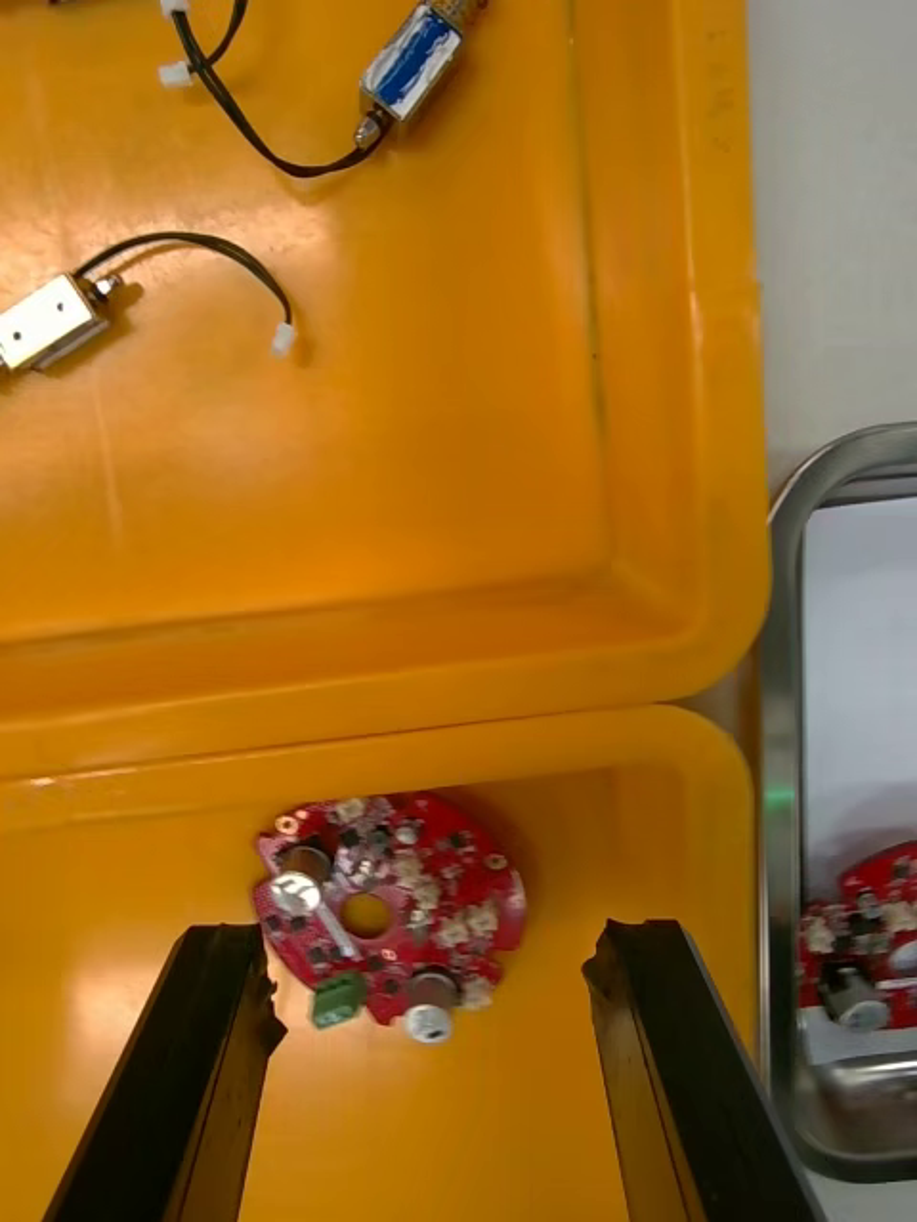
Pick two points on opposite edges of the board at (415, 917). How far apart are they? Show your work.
Actual span ≈ 9.0 cm
Edge pixels: (258, 917), (522, 917)
Apparent span = 522 − 258 = 264 px
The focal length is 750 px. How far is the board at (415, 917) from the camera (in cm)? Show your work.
Depth = focal length × actual span / apparent span = 750 × 9.0 / 264 = 25.6 cm
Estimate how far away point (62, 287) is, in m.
0.204
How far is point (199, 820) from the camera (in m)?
0.253
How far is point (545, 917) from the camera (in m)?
0.263
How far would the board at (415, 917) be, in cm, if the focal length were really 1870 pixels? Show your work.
Depth = focal length × actual span / apparent span = 1870 × 9.0 / 264 = 63.8 cm
